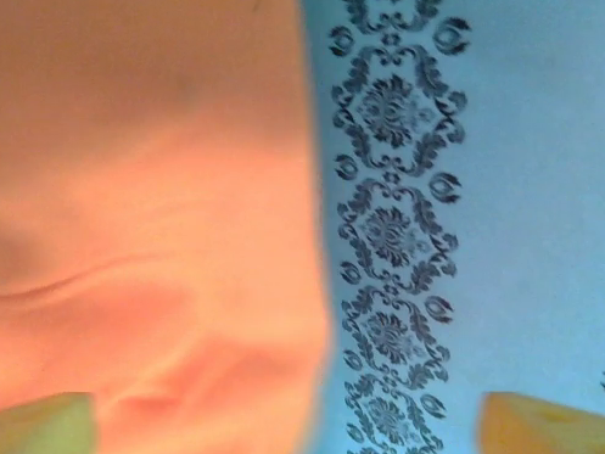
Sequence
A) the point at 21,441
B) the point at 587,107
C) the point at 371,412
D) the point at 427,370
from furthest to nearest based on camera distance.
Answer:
the point at 371,412 → the point at 427,370 → the point at 587,107 → the point at 21,441

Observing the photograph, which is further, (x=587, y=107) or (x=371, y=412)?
(x=371, y=412)

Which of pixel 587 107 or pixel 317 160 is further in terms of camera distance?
pixel 317 160

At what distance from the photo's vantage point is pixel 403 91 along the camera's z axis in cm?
19.9

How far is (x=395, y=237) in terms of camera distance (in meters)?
0.23

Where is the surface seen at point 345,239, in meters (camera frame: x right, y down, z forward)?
(0.022, 0.007, 0.253)

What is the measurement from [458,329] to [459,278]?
0.03 m

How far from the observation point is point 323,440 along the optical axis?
1.106 feet

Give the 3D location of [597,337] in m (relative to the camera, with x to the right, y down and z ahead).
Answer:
(0.104, 0.039, 0.172)

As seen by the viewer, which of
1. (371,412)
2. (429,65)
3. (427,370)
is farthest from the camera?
(371,412)

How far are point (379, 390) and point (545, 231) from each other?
0.14m

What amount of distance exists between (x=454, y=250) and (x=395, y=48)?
0.285 ft

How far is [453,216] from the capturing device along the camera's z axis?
201mm

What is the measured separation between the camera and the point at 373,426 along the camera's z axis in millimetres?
290

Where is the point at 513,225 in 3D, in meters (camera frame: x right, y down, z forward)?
(0.079, 0.000, 0.182)

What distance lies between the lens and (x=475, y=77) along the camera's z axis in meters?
0.17

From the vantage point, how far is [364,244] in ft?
0.80

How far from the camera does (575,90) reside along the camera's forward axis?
0.15 metres

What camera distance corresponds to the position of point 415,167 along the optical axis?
0.678 ft

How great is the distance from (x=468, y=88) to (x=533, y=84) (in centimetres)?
2.4

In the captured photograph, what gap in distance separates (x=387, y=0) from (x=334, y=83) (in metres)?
0.04

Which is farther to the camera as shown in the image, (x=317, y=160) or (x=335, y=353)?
(x=335, y=353)

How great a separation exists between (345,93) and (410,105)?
3.6cm
